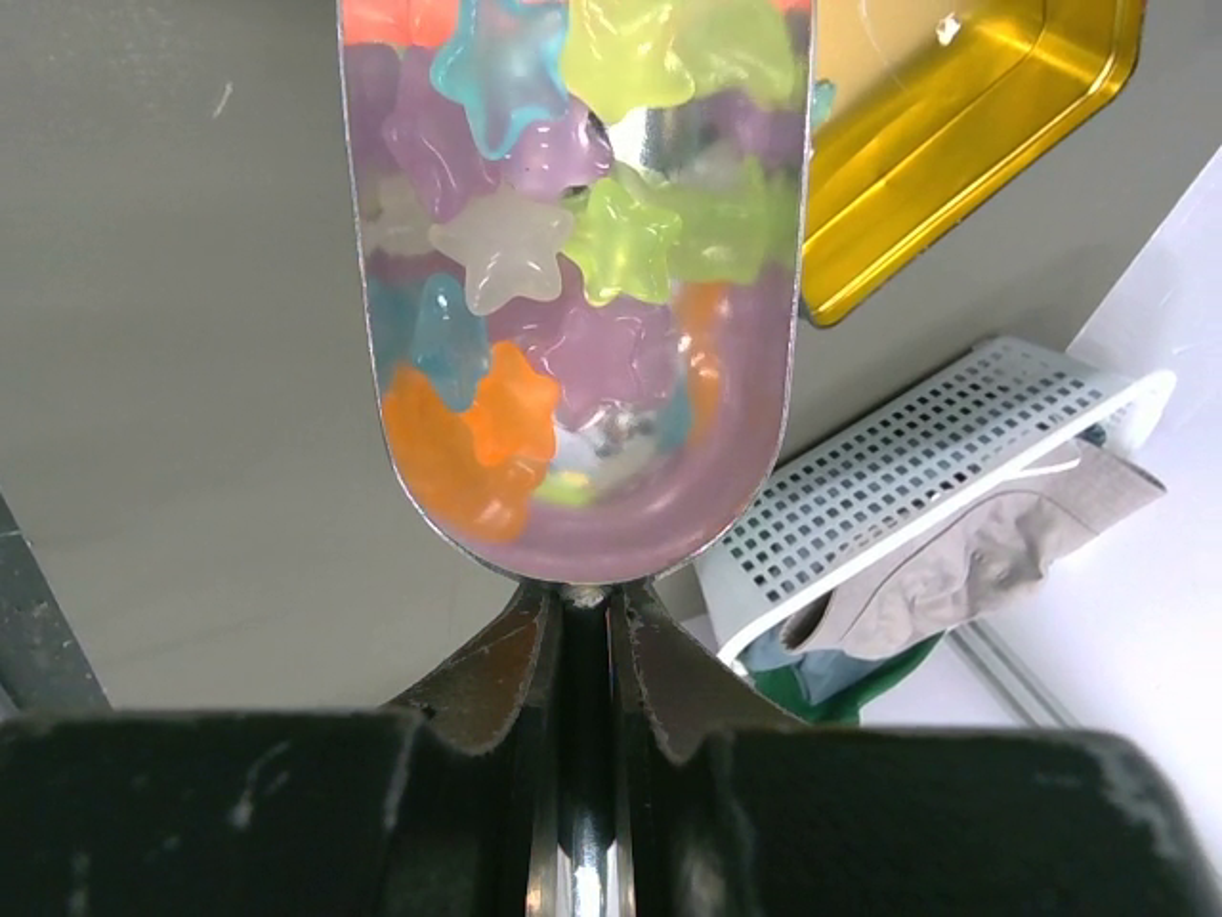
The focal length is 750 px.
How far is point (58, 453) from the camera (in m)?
0.27
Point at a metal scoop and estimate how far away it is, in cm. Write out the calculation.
Pixel: (579, 170)
Opposite edges: (367, 292), (795, 292)
Size in the image = 795 - 367 = 428 px
Actual size ~ 6.1 cm
Depth = focal length * actual size / size in the image = 750 * 6.1 / 428 = 10.7 cm
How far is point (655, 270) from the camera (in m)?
0.10
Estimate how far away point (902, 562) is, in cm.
52.8
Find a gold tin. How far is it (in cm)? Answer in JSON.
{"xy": [957, 94], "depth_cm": 34.2}
